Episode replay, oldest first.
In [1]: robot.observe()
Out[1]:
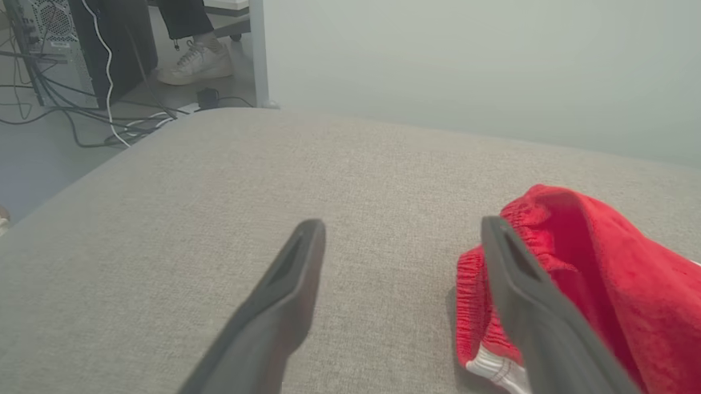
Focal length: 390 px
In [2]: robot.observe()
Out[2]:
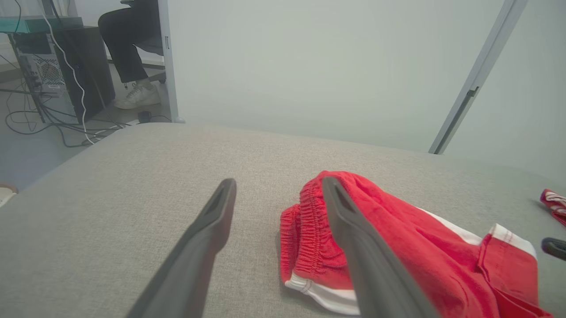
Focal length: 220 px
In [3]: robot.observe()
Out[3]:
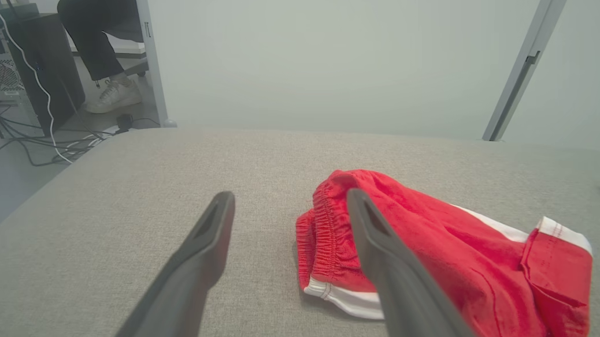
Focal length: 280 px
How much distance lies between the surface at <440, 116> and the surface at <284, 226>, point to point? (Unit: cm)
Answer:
73.6cm
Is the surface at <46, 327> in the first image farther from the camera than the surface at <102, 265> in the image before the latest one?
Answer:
yep
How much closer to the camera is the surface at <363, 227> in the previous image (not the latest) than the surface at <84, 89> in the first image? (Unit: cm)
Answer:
127.1cm
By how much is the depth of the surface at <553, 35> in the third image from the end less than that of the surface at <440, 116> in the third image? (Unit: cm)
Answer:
18.2cm
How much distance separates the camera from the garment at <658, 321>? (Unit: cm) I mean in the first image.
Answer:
14.9cm
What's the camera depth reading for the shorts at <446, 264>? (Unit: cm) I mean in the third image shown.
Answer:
18.8cm
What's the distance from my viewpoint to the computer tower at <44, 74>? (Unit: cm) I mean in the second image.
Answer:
99.3cm
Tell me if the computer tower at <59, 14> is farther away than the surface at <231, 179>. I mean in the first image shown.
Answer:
yep
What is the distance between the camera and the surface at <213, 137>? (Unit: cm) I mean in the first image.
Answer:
46.0cm
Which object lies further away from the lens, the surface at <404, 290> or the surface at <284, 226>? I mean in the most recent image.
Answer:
the surface at <284, 226>
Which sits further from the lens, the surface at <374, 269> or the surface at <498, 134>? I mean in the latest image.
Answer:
the surface at <498, 134>
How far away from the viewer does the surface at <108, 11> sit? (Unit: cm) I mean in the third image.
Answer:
143.2cm
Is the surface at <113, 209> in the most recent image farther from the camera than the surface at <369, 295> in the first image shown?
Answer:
yep
